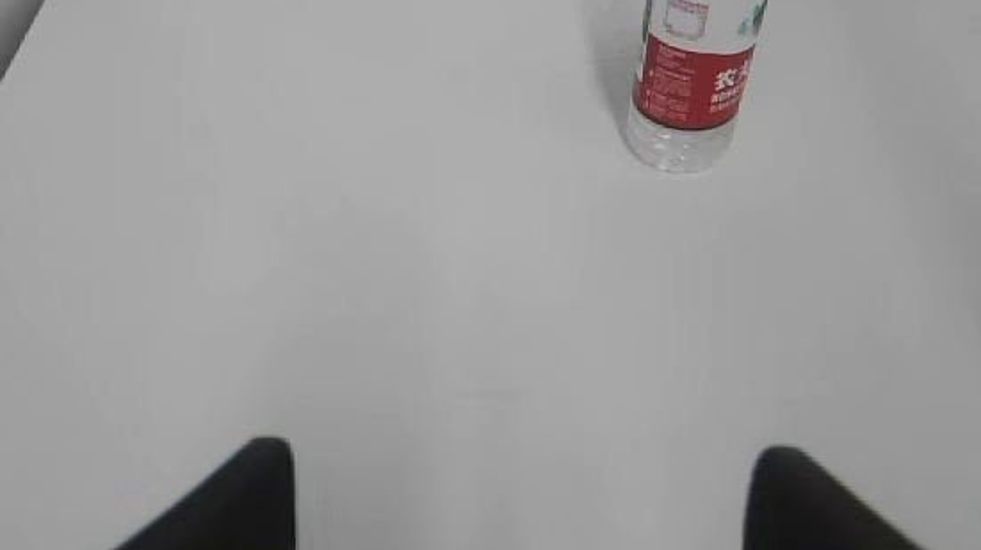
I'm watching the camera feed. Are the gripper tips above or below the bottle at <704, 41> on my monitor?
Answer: Below.
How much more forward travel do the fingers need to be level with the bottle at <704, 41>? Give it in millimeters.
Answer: 352
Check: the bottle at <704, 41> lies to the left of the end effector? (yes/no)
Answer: No.
